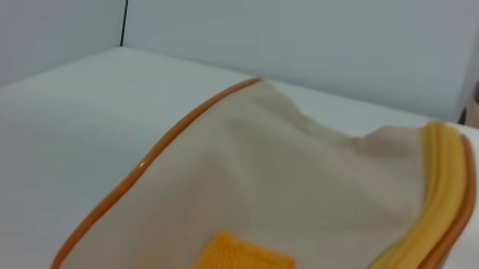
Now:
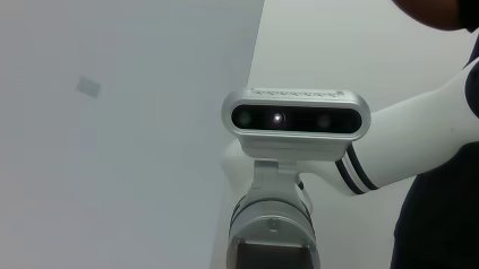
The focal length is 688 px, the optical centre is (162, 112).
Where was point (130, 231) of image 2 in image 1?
[371, 14]
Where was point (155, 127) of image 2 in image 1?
out of view
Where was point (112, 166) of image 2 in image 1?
out of view
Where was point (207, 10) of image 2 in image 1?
out of view
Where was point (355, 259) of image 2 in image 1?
out of view
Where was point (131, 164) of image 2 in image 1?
out of view
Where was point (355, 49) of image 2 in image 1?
out of view
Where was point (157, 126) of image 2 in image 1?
out of view
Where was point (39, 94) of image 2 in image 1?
out of view
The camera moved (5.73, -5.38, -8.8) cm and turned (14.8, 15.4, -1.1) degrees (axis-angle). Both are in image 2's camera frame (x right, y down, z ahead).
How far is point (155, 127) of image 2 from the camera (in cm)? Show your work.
In image 1: out of view, so can't triangulate
Depth by eye ≈ 86.6 cm
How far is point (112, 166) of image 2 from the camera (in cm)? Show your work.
In image 1: out of view, so can't triangulate
Depth by eye ≈ 87.5 cm
